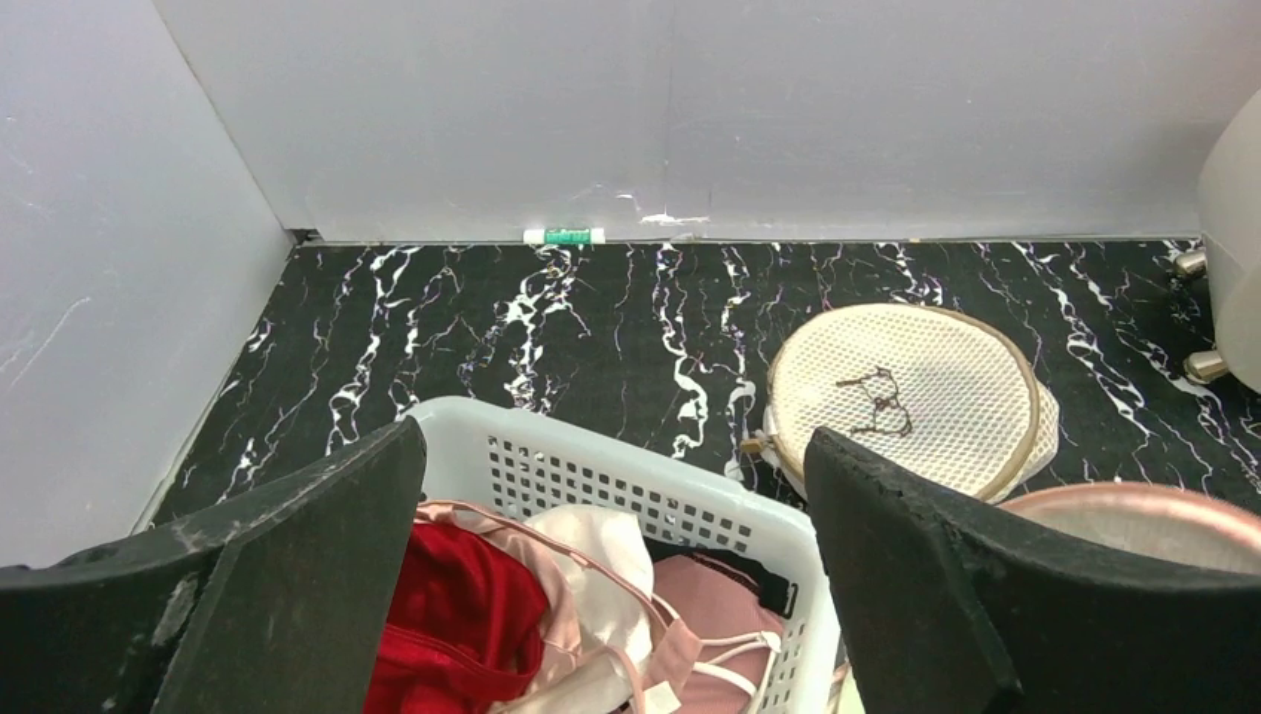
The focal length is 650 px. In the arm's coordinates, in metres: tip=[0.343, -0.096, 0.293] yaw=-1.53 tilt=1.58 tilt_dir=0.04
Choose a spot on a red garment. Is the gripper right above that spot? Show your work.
Red garment: at (461, 640)
Spot straight below the gripper: (629, 673)
Gap right in the image ≈ -0.089 m
Gap up in the image ≈ 0.024 m
Image right, in the arm's axes = (cos(yaw), sin(yaw)) = (cos(-1.53), sin(-1.53)) = (0.041, -0.999)
Image up, in the arm's axes = (-sin(yaw), cos(yaw)) = (0.999, 0.041)
Move = gap right × image right + gap up × image up = -0.089 × (0.041, -0.999) + 0.024 × (0.999, 0.041) = (0.020, 0.090) m
Target = tip + move = (0.343, -0.096) + (0.020, 0.090) = (0.363, -0.006) m
Length of the move = √(0.020² + 0.090²) = 0.092 m
Lined up (within 0.02 m)? 0.092 ≥ 0.02, so no
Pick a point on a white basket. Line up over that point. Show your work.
White basket: at (518, 461)
Spot straight below the gripper: (629, 673)
Gap right in the image ≈ -0.067 m
Gap up in the image ≈ 0.122 m
Image right, in the arm's axes = (cos(yaw), sin(yaw)) = (cos(-1.53), sin(-1.53)) = (0.041, -0.999)
Image up, in the arm's axes = (-sin(yaw), cos(yaw)) = (0.999, 0.041)
Move = gap right × image right + gap up × image up = -0.067 × (0.041, -0.999) + 0.122 × (0.999, 0.041) = (0.119, 0.072) m
Target = tip + move = (0.343, -0.096) + (0.119, 0.072) = (0.462, -0.024) m
Length of the move = √(0.119² + 0.072²) = 0.139 m
Lined up before the move (within 0.02 m)? 0.139 ≥ 0.02, so no
